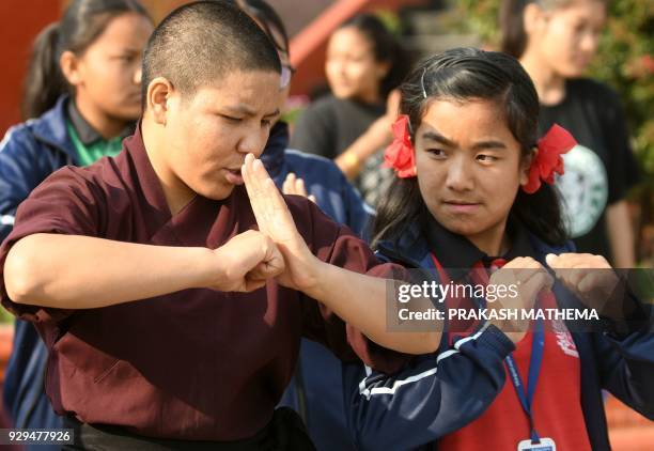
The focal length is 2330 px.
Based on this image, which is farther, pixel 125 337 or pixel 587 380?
pixel 587 380

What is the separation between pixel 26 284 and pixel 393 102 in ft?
17.1

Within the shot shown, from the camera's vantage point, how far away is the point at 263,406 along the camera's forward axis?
523 cm

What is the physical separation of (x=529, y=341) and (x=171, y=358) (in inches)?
44.5

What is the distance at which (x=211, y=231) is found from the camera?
515 centimetres

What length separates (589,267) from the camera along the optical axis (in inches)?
225

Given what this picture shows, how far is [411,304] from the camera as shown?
506cm

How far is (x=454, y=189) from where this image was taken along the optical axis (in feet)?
19.1

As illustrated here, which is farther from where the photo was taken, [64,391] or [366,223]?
[366,223]

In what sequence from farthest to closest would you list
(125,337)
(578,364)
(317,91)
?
(317,91) → (578,364) → (125,337)

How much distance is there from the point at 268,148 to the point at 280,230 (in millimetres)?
2273

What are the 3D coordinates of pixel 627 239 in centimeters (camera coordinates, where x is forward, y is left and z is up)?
(1002, -129, -6)

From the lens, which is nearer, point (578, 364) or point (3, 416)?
point (3, 416)

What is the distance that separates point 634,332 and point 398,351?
0.89 metres

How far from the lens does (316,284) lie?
484 cm

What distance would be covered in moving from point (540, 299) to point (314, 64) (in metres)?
14.7

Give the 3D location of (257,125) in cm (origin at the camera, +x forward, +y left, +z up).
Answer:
(510, 15, 22)

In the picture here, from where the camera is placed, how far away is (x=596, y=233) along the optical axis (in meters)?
9.60

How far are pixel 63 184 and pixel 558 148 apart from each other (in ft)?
5.68

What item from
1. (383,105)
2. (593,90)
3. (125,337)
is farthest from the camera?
(383,105)

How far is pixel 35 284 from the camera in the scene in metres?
4.48

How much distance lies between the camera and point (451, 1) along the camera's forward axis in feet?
68.6

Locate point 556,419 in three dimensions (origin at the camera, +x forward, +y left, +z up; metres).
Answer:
(5.57, -0.55, -0.46)
